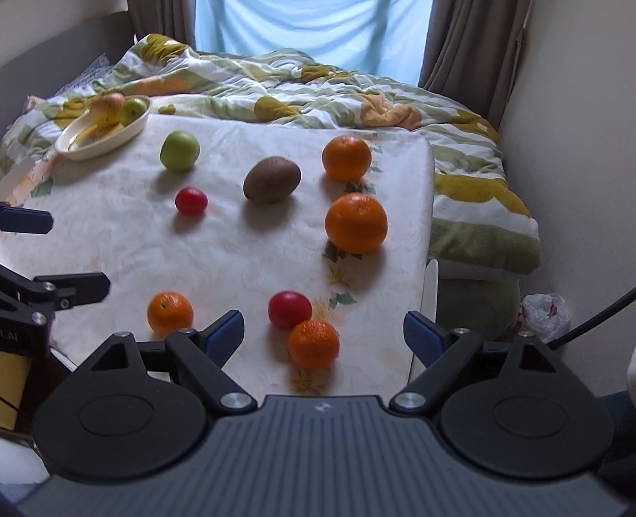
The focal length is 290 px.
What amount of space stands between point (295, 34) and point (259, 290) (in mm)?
1548

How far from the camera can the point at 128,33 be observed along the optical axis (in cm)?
113.4

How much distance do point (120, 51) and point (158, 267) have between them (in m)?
1.757

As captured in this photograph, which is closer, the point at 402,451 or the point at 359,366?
the point at 402,451

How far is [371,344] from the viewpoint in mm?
210

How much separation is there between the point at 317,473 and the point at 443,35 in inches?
58.40

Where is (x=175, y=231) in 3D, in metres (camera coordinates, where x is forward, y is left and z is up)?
(0.273, 0.147, 0.013)

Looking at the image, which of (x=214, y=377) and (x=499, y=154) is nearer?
(x=214, y=377)

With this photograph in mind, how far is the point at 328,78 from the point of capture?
3.379 ft

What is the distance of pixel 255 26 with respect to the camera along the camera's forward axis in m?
1.276

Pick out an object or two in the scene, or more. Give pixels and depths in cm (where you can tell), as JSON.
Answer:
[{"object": "loose green apple", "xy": [180, 151], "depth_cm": 31.2}, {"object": "rumpled flowered duvet", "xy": [278, 92]}, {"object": "cream bowl", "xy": [119, 137], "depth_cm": 34.5}, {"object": "kiwi", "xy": [271, 180], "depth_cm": 28.5}, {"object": "white plastic bag", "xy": [545, 310], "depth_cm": 53.5}]

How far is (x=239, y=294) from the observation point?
0.236m

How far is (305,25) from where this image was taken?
1.234m

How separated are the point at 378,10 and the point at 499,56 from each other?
62.0 centimetres

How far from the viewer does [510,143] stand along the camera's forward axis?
98.1cm

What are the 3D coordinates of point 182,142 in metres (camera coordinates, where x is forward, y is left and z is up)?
(0.311, 0.164, 0.120)

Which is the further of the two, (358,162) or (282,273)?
(358,162)

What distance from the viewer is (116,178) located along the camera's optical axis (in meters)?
0.321
